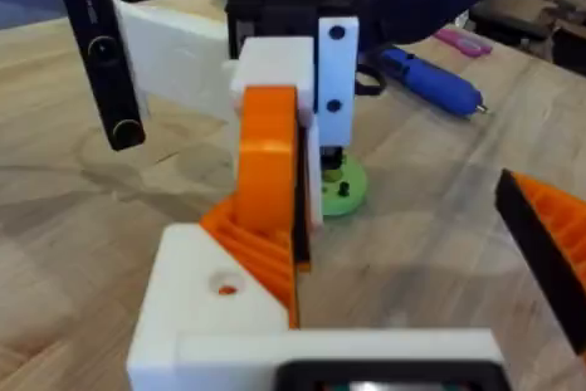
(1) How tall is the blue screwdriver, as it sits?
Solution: 4.0 centimeters
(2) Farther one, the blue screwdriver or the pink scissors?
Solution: The pink scissors
